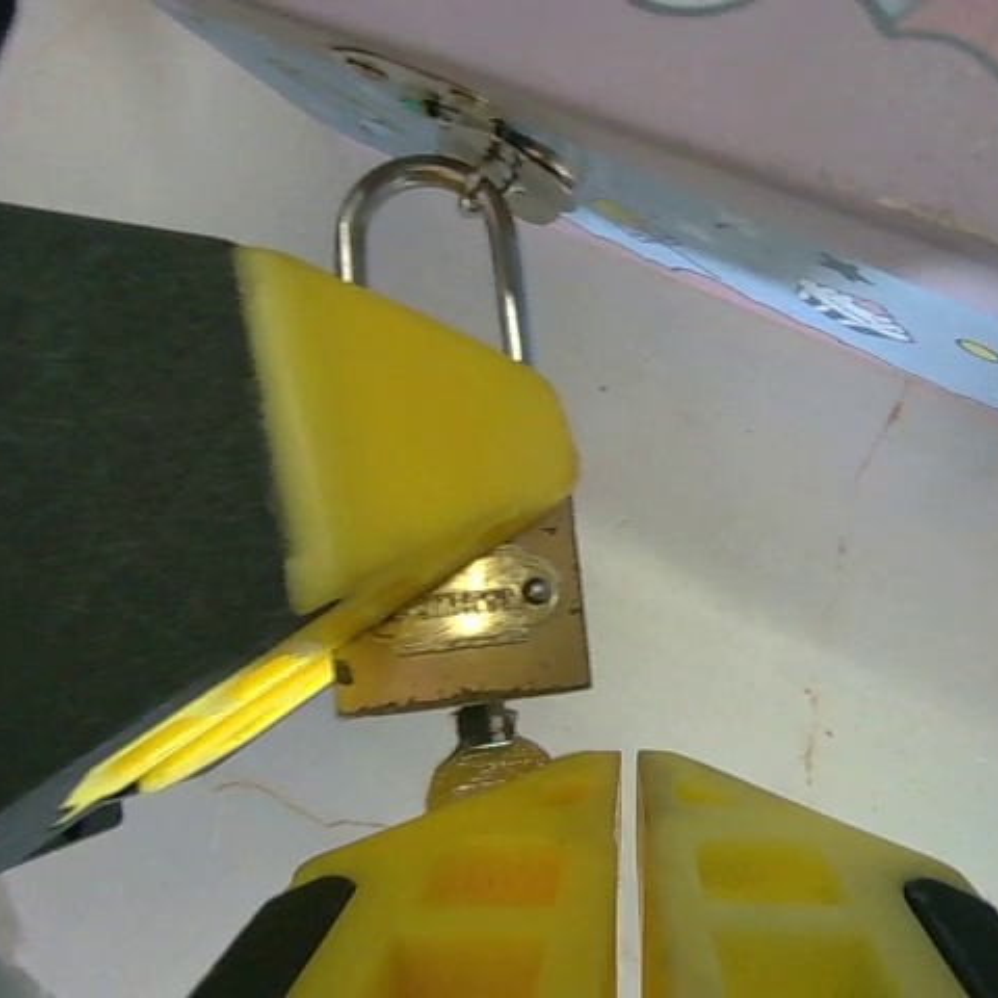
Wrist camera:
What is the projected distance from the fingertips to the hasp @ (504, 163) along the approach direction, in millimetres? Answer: Close to 45 millimetres.
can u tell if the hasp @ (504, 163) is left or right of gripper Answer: I'd say left.
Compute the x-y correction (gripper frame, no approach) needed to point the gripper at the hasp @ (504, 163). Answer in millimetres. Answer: It's 17 millimetres left and 64 millimetres up.
